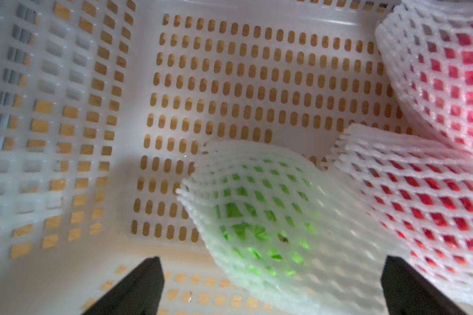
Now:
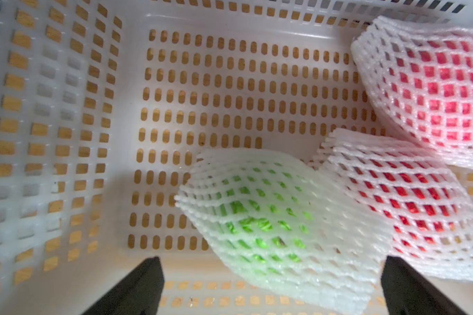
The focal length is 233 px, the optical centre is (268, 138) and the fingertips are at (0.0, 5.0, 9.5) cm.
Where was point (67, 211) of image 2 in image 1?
[69, 190]
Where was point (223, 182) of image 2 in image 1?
[222, 180]
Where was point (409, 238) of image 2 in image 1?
[434, 255]
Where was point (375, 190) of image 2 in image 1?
[393, 196]
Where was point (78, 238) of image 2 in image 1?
[80, 218]
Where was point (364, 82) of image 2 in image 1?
[388, 72]
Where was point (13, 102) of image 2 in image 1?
[16, 77]
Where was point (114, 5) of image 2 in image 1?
out of view
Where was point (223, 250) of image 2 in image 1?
[217, 255]
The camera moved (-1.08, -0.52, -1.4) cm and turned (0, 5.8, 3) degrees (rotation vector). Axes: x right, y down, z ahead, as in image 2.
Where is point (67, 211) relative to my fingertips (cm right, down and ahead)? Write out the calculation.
In image 1: (69, 190)
Lens distortion: small
Corrected for the turn = (69, 190) rotated by (0, -5.8, -3) degrees = (28, 207)
Disparity in x = 28 - 67 = -39 px
Pixels from centre = 28 - 268 = -240 px
Depth = (focal length · move right - pixels from centre · move ahead) / disparity = (233 · (-1.08) - (-240) · (-1.4)) / (-39) = (-251.64 - 336) / (-39) = -587.64 / (-39) = 15.1 cm
Right of the camera ≈ -13.1 cm
Down from the camera ≈ 4.4 cm
From the fingertips = (right, down, depth) - fingertips = (-13.1, 4.4, 15.1) - (0.0, 5.0, 9.5) = (-13.1, -0.6, 5.6) cm
Between the fingers? no
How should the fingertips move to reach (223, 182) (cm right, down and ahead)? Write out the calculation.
In image 1: (222, 180)
Lens distortion: small
Corrected for the turn = (222, 180) rotated by (0, -5.8, -3) degrees = (199, 184)
Disparity in x = 199 - 223 = -24 px
Pixels from centre = 199 - 268 = -69 px
Depth = (focal length · move right - pixels from centre · move ahead) / disparity = (233 · (-1.08) - (-69) · (-1.4)) / (-24) = (-251.64 - 96.6) / (-24) = -348.24 / (-24) = 14.5 cm
Right of the camera = (x - centre x) · depth / focal length = (223 - 268) · 14.5 / 233 = -2.8 cm
Down from the camera = (y - centre y) · depth / focal length = (182 - 138) · 14.5 / 233 = 2.7 cm
From the fingertips = (right, down, depth) - fingertips = (-2.8, 2.7, 14.5) - (0.0, 5.0, 9.5) = (-2.8, -2.3, 5.0) cm
Between the fingers? no
